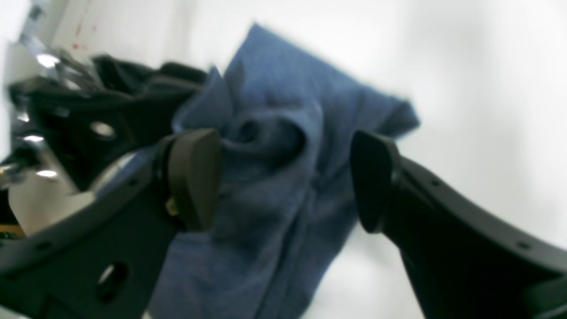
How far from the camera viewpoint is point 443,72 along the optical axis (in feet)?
0.48

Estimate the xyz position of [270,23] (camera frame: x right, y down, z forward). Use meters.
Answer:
(-0.012, -0.123, 0.219)

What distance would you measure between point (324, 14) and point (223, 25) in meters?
0.11

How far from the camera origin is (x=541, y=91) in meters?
0.12

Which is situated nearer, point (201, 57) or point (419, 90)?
point (419, 90)

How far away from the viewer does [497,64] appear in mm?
136

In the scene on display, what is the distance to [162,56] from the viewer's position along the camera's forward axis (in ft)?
0.94

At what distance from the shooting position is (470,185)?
0.433ft

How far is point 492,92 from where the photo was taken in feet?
0.44

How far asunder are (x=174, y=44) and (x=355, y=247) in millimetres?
285

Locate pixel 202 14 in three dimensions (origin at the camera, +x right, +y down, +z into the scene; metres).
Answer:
(-0.090, -0.160, 0.266)

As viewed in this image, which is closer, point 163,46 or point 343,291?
point 343,291

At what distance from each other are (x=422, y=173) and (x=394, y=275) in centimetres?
9.7

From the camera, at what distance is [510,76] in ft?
0.43

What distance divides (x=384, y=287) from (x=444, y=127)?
0.10 metres

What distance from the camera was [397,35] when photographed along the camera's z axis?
0.17 m

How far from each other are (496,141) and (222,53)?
22.9 centimetres

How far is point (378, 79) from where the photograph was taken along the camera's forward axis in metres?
0.16

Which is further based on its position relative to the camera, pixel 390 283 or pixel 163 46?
pixel 163 46

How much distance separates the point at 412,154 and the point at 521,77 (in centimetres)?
6.8

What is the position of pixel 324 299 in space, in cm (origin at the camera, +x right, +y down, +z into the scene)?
(2.5, 8.6, 15.0)
